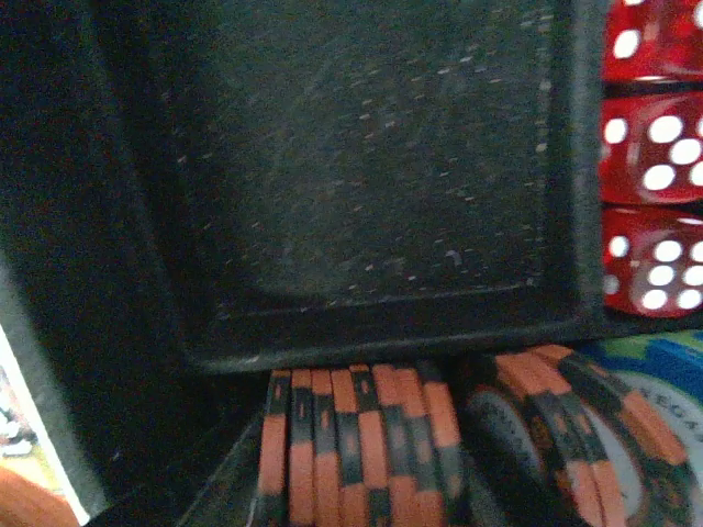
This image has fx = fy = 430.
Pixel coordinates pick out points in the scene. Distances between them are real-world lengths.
Q: Now find how far the spot at (421,220) is from the spot at (181,381).
A: 2.1 inches
Q: How far is the spot at (359,261) to the spot at (493,383)?
A: 1.3 inches
Q: Depth to the spot at (169,25), please.
A: 2.8 inches
Q: Please determine how far apart the spot at (169,25) and the spot at (55,505) are.
A: 4.9 inches
Q: What's the range from the camera to the spot at (421,220)?
A: 3.2 inches
